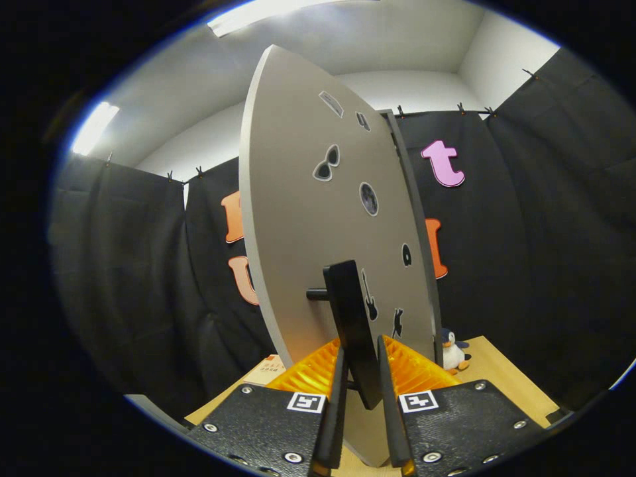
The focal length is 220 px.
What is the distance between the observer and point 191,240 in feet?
3.700

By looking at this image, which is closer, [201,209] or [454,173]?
[454,173]

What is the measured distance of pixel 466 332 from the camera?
0.675 metres

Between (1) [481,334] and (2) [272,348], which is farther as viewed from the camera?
(2) [272,348]

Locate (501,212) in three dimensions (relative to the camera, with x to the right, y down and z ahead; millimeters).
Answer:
(713, -130, 631)

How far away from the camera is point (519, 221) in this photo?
592 mm

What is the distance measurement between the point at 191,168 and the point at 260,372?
1.399m

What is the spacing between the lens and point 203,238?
3.642 ft

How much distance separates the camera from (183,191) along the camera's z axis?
3.973ft

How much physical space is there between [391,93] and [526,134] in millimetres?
730

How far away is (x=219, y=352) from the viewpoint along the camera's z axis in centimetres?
95.8

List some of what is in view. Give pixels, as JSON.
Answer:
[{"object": "grey shoe cabinet door", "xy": [303, 218]}]

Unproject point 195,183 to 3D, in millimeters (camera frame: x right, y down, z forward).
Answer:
(-801, -394, 1186)

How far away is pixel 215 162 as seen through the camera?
45.88 inches

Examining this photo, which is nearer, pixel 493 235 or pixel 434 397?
pixel 434 397

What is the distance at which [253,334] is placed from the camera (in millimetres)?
992

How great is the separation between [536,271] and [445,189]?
1.880 feet

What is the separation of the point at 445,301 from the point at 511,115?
0.998m
